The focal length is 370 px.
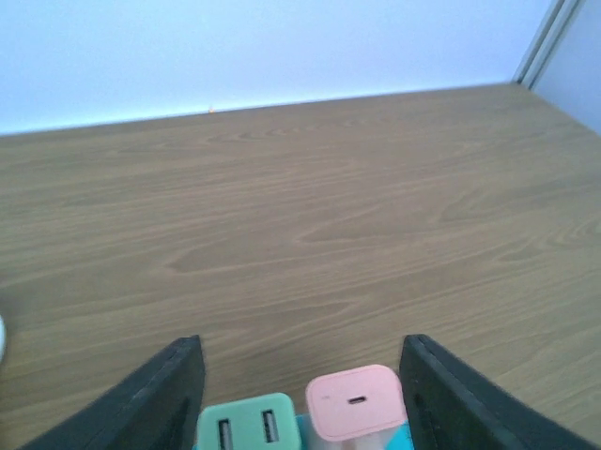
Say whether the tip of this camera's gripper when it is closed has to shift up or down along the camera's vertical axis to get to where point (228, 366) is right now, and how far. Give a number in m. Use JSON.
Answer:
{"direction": "down", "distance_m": 0.055}

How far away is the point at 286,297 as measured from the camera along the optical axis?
278 millimetres

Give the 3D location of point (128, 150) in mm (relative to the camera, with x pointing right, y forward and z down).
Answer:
(-181, 388, -83)

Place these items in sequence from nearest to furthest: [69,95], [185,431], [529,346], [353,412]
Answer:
1. [185,431]
2. [353,412]
3. [529,346]
4. [69,95]

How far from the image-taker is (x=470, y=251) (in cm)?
32.5

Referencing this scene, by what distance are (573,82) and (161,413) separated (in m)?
0.720

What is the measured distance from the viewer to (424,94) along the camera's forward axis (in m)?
0.536

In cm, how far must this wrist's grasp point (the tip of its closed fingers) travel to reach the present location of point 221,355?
16.5

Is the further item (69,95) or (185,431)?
(69,95)

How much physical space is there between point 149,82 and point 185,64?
0.153 ft

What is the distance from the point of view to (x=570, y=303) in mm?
295

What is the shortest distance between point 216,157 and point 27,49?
0.212 m

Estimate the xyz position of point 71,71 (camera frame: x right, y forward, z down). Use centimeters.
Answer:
(-24.4, 39.1, -16.9)

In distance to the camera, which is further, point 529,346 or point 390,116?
point 390,116

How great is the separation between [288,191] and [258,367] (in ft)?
0.583

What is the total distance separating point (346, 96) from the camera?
53.5 centimetres

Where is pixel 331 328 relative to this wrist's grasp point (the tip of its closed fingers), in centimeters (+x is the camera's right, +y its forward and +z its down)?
(2.3, 16.8, 3.7)

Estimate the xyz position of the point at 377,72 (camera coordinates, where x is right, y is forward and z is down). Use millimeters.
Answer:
(113, 526, -225)

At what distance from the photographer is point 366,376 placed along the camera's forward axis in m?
0.165

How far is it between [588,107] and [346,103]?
1.232 ft

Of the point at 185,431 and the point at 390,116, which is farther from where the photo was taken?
the point at 390,116

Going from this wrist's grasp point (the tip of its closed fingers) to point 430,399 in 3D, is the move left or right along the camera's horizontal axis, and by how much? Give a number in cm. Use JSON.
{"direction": "right", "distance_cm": 2.6}

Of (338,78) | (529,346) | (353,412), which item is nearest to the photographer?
(353,412)

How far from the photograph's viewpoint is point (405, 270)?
305 millimetres

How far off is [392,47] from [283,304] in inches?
16.08

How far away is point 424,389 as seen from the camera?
0.077 metres

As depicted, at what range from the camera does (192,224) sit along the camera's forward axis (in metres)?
0.322
